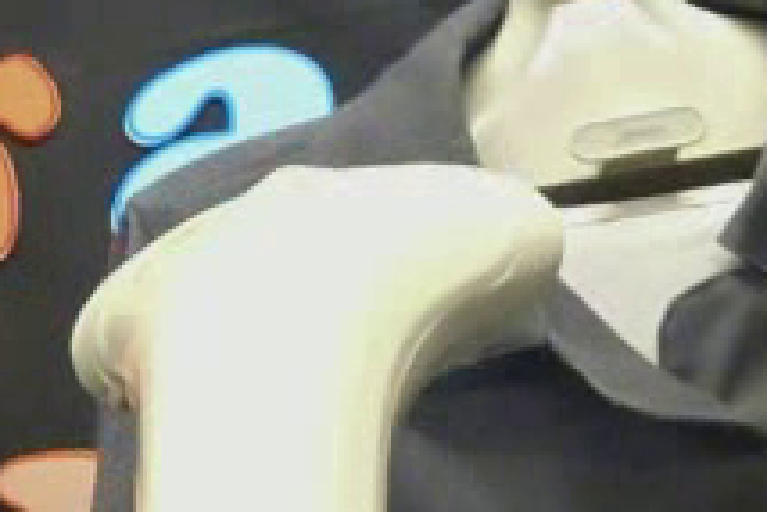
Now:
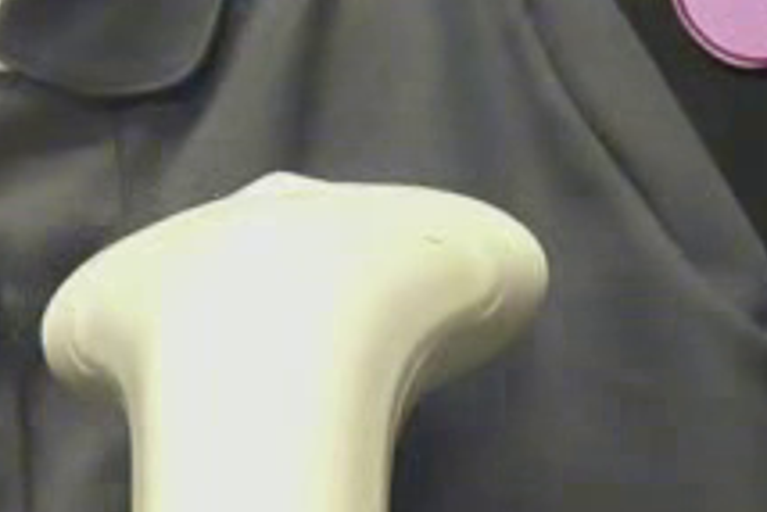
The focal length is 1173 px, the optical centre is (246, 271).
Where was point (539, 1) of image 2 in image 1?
out of view
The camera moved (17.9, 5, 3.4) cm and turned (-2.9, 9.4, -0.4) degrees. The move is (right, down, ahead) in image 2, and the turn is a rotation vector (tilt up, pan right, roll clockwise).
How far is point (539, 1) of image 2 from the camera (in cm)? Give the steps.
Same point in image 1: out of view, so can't triangulate
Estimated depth ≈ 33.8 cm
